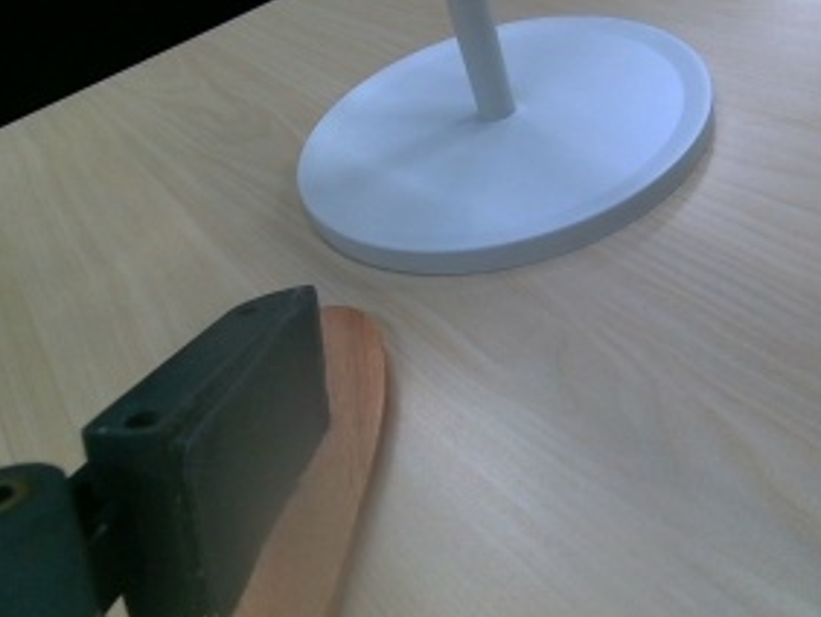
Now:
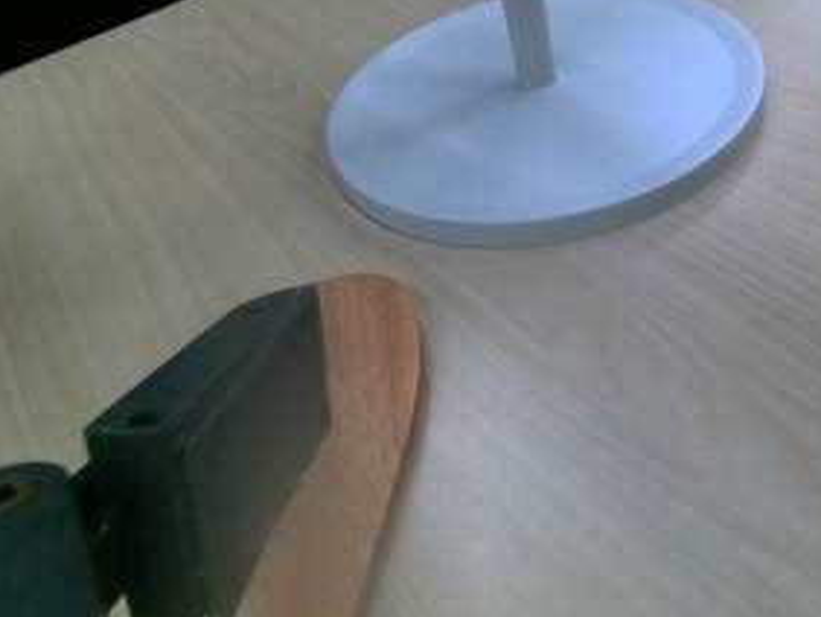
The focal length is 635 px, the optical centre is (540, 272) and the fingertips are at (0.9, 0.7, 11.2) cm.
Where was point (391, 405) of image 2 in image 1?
[358, 431]
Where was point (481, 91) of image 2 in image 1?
[445, 125]
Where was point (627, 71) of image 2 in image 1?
[580, 97]
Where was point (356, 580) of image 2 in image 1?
[324, 599]
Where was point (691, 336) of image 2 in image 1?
[643, 348]
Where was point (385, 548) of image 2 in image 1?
[352, 567]
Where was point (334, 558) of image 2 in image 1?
[302, 579]
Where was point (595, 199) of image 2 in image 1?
[552, 222]
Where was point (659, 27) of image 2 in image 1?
[610, 54]
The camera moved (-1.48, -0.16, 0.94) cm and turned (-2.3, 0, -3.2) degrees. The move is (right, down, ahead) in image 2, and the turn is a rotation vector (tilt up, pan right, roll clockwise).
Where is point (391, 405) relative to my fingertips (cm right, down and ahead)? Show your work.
Match in image 1: (358, 431)
Lens distortion: small
Corrected for the turn = (358, 431) rotated by (2.3, 0, 3.2) degrees = (352, 394)
Parallax in x = 352 - 391 = -39 px
Pixels from centre = 352 - 540 = -188 px
Depth = (focal length * move right - pixels from centre * move ahead) / parallax = (635 * (-1.48) - (-188) * 0.94) / (-39) = (-939.8 - (-176.72)) / (-39) = -763.08 / (-39) = 19.6 cm
Right of the camera = (x - centre x) * depth / focal length = (391 - 540) * 19.6 / 635 = -4.6 cm
Down from the camera = (y - centre y) * depth / focal length = (405 - 272) * 19.6 / 635 = 4.1 cm
From the fingertips = (right, down, depth) - fingertips = (-4.6, 4.1, 19.6) - (0.9, 0.7, 11.2) = (-5.5, 3.4, 8.4) cm
Between the fingers? no
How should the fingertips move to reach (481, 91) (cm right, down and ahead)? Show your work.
Match in image 1: (445, 125)
Lens distortion: small
Corrected for the turn = (445, 125) rotated by (2.3, 0, 3.2) degrees = (453, 93)
Parallax in x = 453 - 481 = -28 px
Pixels from centre = 453 - 540 = -87 px
Depth = (focal length * move right - pixels from centre * move ahead) / parallax = (635 * (-1.48) - (-87) * 0.94) / (-28) = (-939.8 - (-81.78)) / (-28) = -858.02 / (-28) = 30.6 cm
Right of the camera = (x - centre x) * depth / focal length = (481 - 540) * 30.6 / 635 = -2.8 cm
Down from the camera = (y - centre y) * depth / focal length = (91 - 272) * 30.6 / 635 = -8.7 cm
From the fingertips = (right, down, depth) - fingertips = (-2.8, -8.7, 30.6) - (0.9, 0.7, 11.2) = (-3.7, -9.4, 19.4) cm
Between the fingers? no
